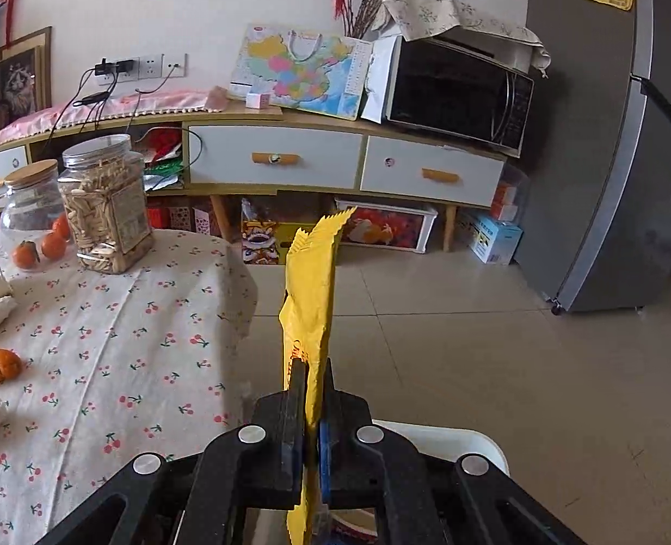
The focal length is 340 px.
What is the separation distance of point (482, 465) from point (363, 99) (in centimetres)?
103.3

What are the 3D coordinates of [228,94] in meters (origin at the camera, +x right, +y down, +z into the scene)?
(-0.324, -0.559, 0.906)

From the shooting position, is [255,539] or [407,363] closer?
[255,539]

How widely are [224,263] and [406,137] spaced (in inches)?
27.13

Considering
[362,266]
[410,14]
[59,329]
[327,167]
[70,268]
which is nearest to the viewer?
[59,329]

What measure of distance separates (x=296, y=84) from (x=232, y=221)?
468 mm

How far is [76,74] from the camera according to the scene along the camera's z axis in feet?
2.489

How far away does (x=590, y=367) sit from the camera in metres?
0.748

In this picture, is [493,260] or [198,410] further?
[493,260]

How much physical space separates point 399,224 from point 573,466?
86.2cm

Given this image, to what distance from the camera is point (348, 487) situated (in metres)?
0.064

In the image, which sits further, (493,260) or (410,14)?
(493,260)

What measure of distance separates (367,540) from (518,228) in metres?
1.106

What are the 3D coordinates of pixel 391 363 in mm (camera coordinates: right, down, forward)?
(123, 195, 702)

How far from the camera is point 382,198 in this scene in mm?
1027

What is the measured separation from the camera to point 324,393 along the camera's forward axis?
0.092 m

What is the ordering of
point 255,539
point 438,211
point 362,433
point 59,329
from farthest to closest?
point 438,211 > point 59,329 > point 255,539 > point 362,433

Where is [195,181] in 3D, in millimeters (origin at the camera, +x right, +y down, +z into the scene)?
(-380, -252, 839)

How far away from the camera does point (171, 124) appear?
2.492ft

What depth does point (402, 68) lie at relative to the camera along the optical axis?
720mm

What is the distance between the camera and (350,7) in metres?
0.816

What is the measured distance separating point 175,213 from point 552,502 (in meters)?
1.262

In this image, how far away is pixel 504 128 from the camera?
84.2 centimetres
